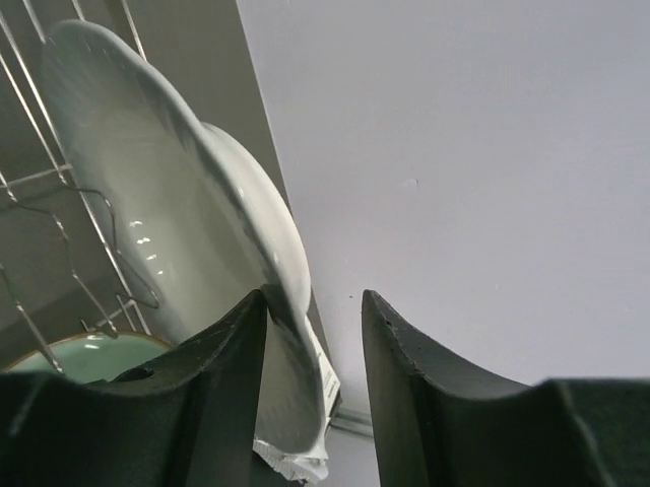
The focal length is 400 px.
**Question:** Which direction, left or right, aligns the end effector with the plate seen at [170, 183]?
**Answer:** Left.

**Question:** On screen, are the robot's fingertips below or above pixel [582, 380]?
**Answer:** Above.

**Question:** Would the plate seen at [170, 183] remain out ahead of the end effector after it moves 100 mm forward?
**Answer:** No.

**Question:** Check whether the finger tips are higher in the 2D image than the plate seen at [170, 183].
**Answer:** No.

